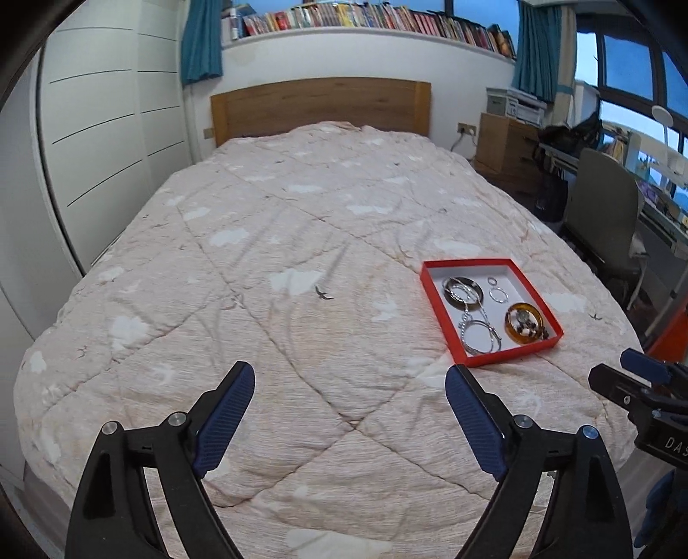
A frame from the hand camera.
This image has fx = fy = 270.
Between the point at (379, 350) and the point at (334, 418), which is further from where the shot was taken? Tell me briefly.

The point at (379, 350), by depth.

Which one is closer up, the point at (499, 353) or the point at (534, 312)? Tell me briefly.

Closer: the point at (499, 353)

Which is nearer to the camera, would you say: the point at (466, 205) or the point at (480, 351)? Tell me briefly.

The point at (480, 351) is the nearer one.

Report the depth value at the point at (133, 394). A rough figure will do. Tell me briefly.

Depth: 28 cm.

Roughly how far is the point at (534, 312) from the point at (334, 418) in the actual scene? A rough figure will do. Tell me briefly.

It's about 37 cm.

